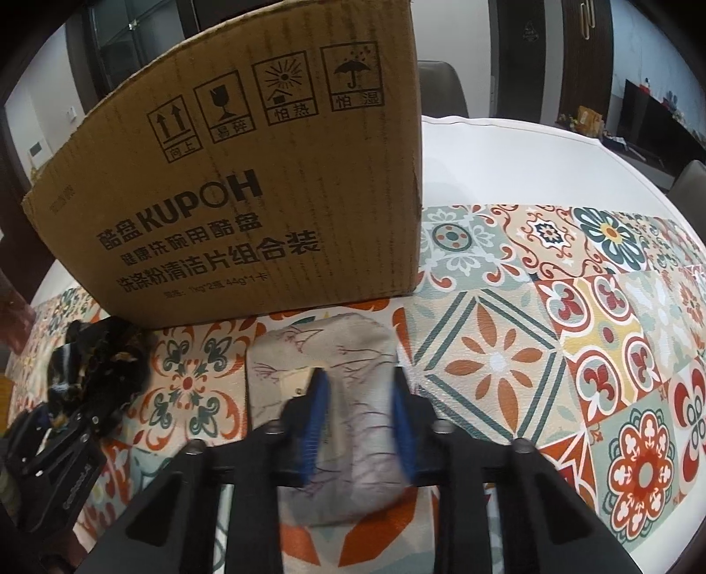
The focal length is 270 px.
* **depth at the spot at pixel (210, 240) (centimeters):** 11.0
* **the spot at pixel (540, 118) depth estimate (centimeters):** 169.2
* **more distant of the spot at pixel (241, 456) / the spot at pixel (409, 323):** spot at pixel (409, 323)
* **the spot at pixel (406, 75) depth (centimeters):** 6.2
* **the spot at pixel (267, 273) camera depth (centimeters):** 13.2
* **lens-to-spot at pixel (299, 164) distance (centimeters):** 8.6
